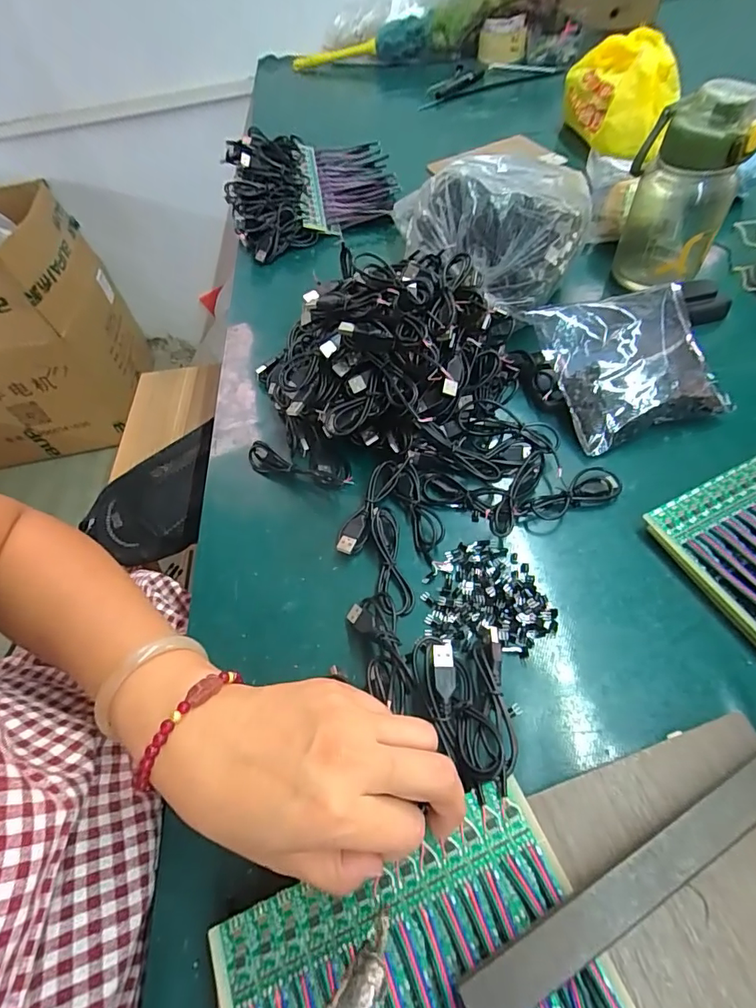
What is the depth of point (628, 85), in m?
0.61
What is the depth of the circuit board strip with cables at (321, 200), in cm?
66.5
